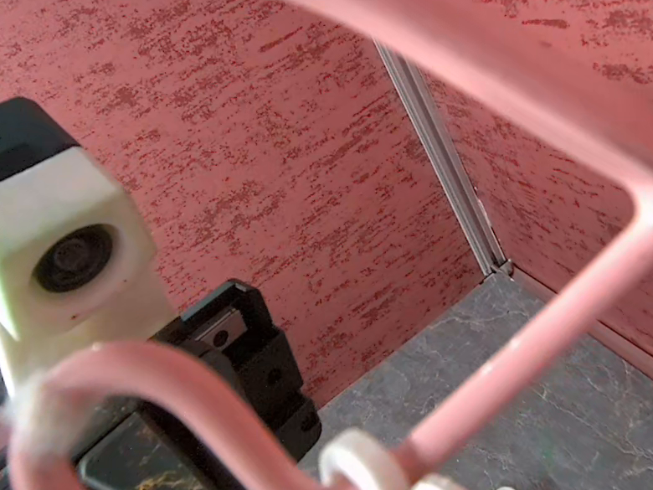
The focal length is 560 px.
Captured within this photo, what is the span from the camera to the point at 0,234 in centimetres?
13.1

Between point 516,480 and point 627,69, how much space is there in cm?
41.1

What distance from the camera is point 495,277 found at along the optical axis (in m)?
0.871

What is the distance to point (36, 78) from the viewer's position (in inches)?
27.99

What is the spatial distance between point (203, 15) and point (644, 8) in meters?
0.551

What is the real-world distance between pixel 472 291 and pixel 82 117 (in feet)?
1.906

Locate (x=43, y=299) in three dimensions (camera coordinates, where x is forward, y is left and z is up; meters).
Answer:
(0.144, 0.063, -0.011)

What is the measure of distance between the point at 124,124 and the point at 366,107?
316mm

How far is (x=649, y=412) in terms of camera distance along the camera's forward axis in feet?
1.803

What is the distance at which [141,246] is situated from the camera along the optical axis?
15.3 cm

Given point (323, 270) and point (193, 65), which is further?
point (323, 270)

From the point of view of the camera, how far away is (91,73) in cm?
72.2

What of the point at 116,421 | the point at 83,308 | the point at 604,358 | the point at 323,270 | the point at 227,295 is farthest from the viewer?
the point at 323,270

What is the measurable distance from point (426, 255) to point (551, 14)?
52.3 cm

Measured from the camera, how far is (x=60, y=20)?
0.699 metres

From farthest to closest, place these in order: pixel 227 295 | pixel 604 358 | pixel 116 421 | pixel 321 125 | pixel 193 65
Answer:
pixel 321 125 > pixel 193 65 > pixel 604 358 > pixel 227 295 > pixel 116 421

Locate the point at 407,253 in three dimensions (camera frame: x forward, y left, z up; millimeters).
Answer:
(901, -135, -11)

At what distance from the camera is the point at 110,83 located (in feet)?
2.394

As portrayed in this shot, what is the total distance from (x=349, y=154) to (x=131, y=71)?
0.972 ft

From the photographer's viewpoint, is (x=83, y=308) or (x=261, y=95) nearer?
(x=83, y=308)

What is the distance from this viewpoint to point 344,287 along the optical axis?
35.06 inches

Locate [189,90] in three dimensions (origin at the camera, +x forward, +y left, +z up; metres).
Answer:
(0.752, 0.168, 0.187)

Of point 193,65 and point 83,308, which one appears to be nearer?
point 83,308
